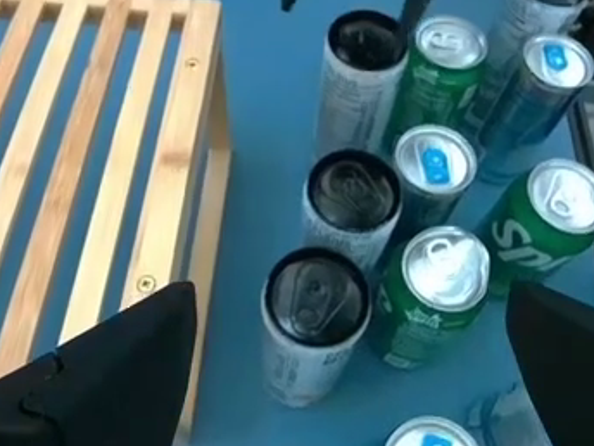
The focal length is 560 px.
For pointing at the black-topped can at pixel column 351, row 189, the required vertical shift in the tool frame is down.
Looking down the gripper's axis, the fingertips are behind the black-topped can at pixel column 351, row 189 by 21.1 cm.
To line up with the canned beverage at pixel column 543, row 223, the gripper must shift right.
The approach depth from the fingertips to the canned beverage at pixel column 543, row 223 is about 24.0 cm.
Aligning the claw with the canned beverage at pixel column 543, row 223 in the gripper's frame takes 14.6 cm to the right and 7.7 cm down.
